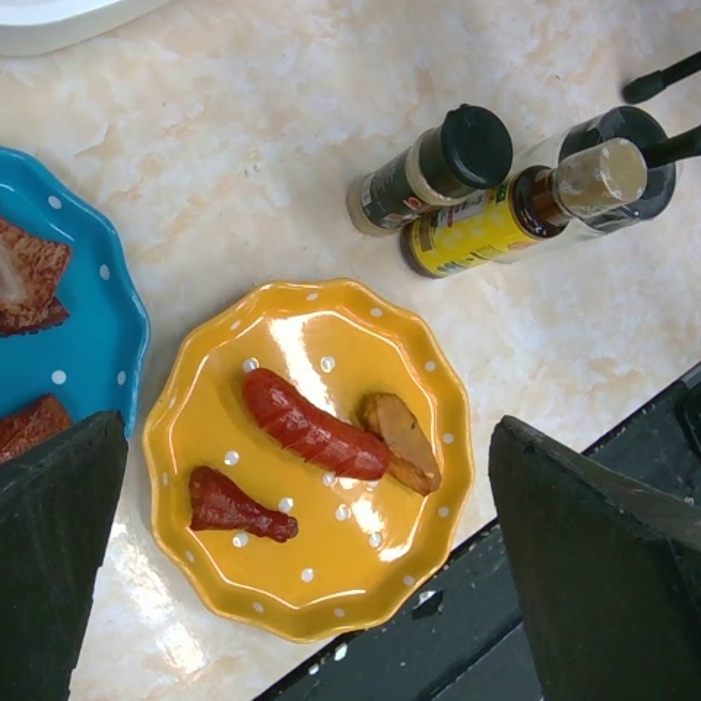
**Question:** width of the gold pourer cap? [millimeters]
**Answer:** 27 mm

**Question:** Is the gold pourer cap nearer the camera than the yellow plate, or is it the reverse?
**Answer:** the gold pourer cap

